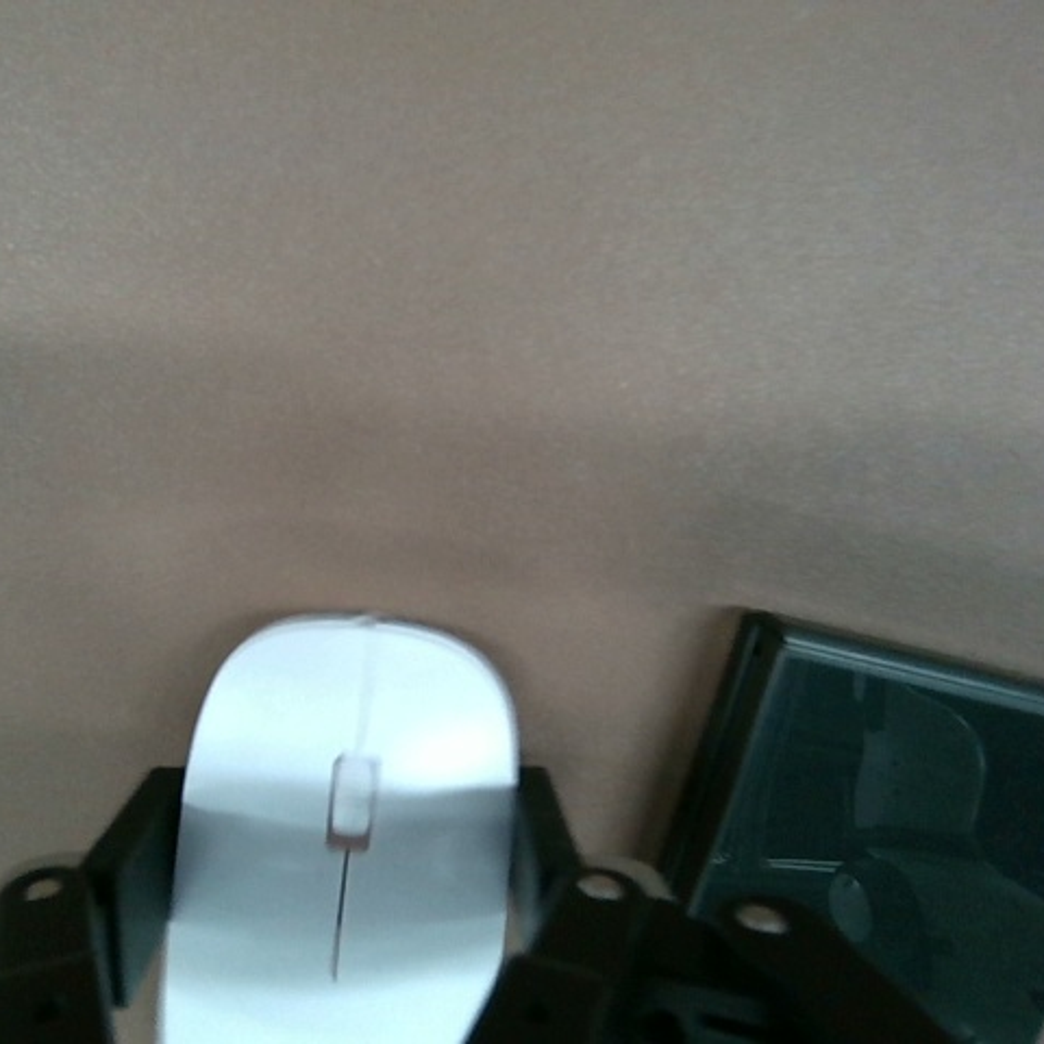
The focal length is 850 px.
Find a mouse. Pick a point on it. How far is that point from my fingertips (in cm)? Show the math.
Where the fingertips would meet: at (347, 850), depth ≈ 16.4 cm
Mouse: at (353, 766), depth ≈ 13.2 cm
Forward = object depth - fingertip depth = 13.2 - 16.4 = -3.2 cm
Right of the fingertips ≈ 0.3 cm
Down from the fingertips ≈ -2.5 cm
Straight-line distance = sqrt(forward^2 + right^2 + down^2) = sqrt((-3.2)^2 + 0.3^2 + (-2.5)^2) = 4.1 cm
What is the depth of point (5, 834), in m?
0.15
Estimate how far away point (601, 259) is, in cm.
13.2
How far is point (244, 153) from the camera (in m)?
0.13
